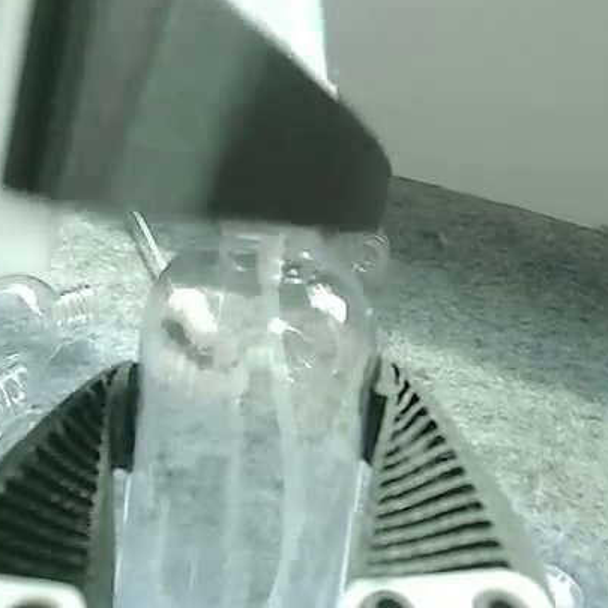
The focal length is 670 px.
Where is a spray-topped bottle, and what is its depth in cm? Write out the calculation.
Position in the image: (258, 338)
Edge pixels: (138, 410), (359, 432)
Size in pixels = √((359 − 138)² + (432 − 410)²) = 222 px
True size ≈ 3.9 cm
Distance = focal length × true size ÷ size in pixels = 670 × 3.9 ÷ 222 = 11.8 cm
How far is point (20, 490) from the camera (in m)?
0.089
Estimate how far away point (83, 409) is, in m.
0.110
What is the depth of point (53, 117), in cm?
6.7
